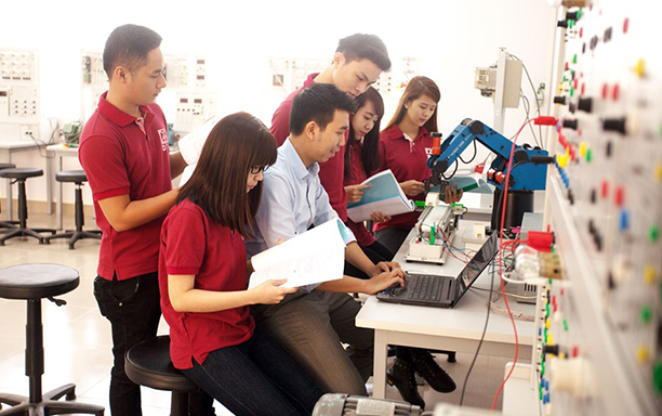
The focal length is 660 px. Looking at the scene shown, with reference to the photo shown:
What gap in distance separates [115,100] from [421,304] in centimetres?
111

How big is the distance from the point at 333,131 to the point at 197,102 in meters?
4.24

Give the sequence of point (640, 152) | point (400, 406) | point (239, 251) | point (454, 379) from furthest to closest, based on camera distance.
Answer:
point (454, 379)
point (239, 251)
point (400, 406)
point (640, 152)

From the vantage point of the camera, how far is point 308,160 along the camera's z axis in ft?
7.16

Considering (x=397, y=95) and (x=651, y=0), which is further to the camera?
(x=397, y=95)

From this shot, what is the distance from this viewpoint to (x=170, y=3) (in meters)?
6.24

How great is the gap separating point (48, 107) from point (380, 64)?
16.5 ft

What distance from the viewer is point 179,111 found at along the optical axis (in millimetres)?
6121

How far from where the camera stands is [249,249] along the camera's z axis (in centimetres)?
210

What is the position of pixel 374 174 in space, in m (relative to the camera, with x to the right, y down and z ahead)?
(0.21, -0.16, 3.14)

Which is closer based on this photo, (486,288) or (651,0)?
(651,0)

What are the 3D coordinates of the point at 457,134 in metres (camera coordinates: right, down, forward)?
(0.49, -0.29, 2.56)

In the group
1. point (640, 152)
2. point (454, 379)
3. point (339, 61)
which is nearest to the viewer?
point (640, 152)

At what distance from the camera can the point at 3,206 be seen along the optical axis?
675cm

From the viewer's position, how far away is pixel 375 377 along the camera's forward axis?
1.83 meters

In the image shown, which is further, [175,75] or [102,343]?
[175,75]

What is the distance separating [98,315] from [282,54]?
3177mm

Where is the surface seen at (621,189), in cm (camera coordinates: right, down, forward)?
(24, -2, 55)

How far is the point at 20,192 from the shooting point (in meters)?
5.50

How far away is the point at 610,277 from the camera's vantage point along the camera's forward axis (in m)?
0.55

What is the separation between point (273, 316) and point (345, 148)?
113 centimetres

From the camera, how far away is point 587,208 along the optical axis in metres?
0.73

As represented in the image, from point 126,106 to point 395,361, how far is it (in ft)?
4.98
